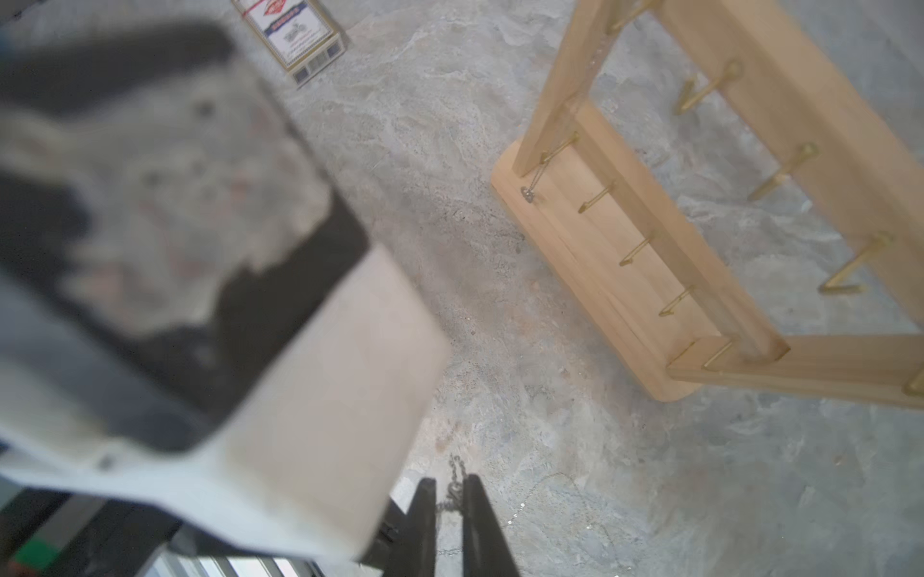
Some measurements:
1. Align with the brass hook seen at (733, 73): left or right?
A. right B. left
A
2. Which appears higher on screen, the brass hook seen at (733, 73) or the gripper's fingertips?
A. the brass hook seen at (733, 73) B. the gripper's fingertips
A
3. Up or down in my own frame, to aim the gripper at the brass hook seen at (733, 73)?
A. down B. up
B
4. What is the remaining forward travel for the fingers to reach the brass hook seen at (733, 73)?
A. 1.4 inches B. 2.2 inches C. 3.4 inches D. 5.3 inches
C
